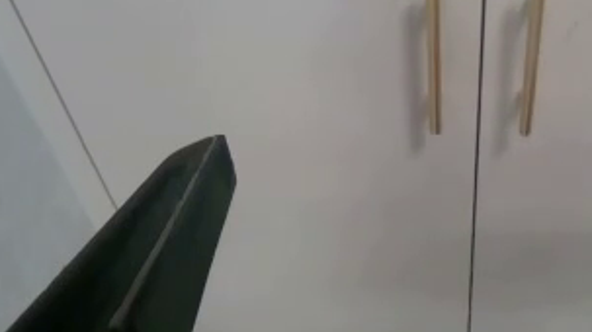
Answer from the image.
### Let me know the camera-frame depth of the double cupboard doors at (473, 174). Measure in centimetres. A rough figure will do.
59 centimetres

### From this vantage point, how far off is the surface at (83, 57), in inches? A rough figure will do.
23 inches

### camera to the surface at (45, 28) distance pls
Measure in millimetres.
567 millimetres

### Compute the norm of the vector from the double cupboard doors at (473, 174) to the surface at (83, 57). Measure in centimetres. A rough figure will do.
35 centimetres

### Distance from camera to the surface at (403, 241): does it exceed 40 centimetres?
yes

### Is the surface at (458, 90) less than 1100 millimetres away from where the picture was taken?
yes

